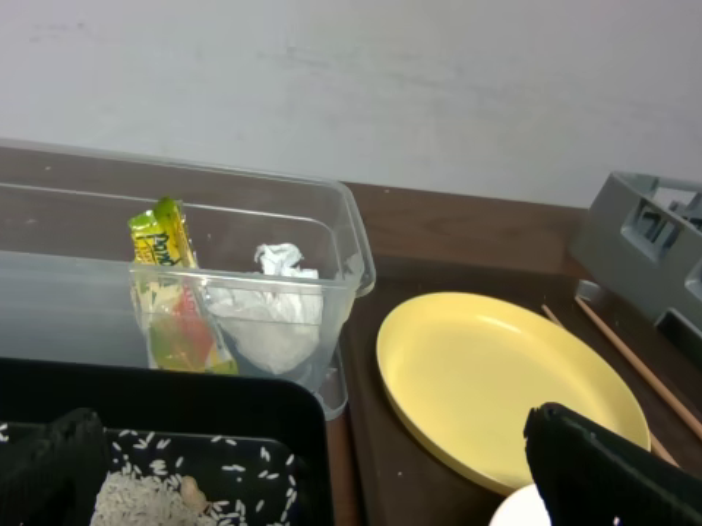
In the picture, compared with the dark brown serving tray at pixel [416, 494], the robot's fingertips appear higher.
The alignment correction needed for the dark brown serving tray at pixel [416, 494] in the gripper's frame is 2.3 in to the right and 6.3 in down.
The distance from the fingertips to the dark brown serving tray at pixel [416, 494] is 7.9 in.
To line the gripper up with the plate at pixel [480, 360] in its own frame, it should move 5.0 in to the right and 6.1 in down.
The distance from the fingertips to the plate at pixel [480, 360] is 11.8 in.
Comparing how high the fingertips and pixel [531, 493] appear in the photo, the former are higher.
